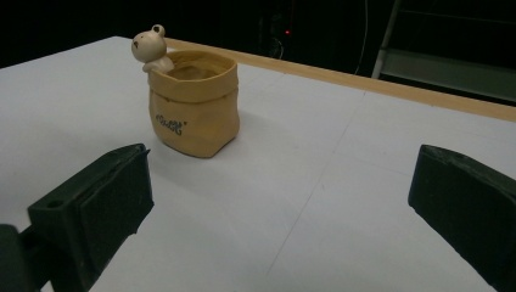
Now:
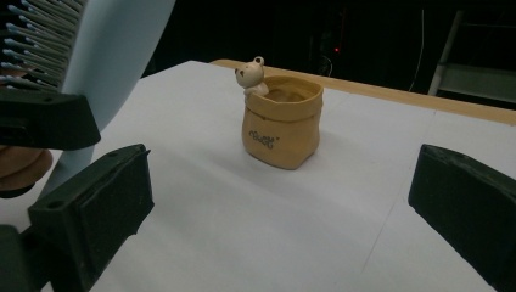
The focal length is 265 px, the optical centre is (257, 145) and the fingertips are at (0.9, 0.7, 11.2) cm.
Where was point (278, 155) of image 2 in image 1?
[188, 142]
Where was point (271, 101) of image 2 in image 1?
[172, 79]
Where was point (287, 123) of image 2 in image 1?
[194, 105]
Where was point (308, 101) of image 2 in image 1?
[216, 78]
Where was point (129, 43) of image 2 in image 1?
out of view
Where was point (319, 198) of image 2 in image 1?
[232, 190]
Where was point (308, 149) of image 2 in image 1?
[225, 134]
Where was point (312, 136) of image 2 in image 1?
[228, 120]
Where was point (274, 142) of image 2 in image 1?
[182, 128]
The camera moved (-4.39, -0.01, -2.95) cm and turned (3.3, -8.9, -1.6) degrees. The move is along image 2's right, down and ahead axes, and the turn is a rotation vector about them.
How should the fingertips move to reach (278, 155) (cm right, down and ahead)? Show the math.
Match in image 1: (188, 142)
Lens distortion: small
Corrected for the turn = (188, 142) rotated by (-3.3, 8.9, 1.6) degrees = (230, 156)
Parallax in x = 230 - 278 = -48 px
Pixels from centre = 230 - 257 = -27 px
Depth = (focal length * move right - pixels from centre * move ahead) / parallax = (265 * (-4.39) - (-27) * (-2.95)) / (-48) = (-1163.35 - 79.65) / (-48) = -1243 / (-48) = 25.9 cm
Right of the camera = (x - centre x) * depth / focal length = (278 - 257) * 25.9 / 265 = 2.1 cm
Down from the camera = (y - centre y) * depth / focal length = (155 - 145) * 25.9 / 265 = 1.0 cm
Offset = (right, down, depth) - fingertips = (2.1, 1.0, 25.9) - (0.9, 0.7, 11.2) = (1.2, 0.3, 14.7) cm
Is that point where the fingertips would close? no
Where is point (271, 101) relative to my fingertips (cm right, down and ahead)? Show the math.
Match in image 1: (172, 79)
Lens distortion: small
Corrected for the turn = (172, 79) rotated by (-3.3, 8.9, 1.6) degrees = (218, 95)
Parallax in x = 218 - 271 = -53 px
Pixels from centre = 218 - 257 = -39 px
Depth = (focal length * move right - pixels from centre * move ahead) / parallax = (265 * (-4.39) - (-39) * (-2.95)) / (-53) = (-1163.35 - 115.05) / (-53) = -1278.4 / (-53) = 24.1 cm
Right of the camera = (x - centre x) * depth / focal length = (271 - 257) * 24.1 / 265 = 1.3 cm
Down from the camera = (y - centre y) * depth / focal length = (101 - 145) * 24.1 / 265 = -4.0 cm
Offset = (right, down, depth) - fingertips = (1.3, -4.0, 24.1) - (0.9, 0.7, 11.2) = (0.4, -4.7, 12.9) cm
Is that point where the fingertips would close? no
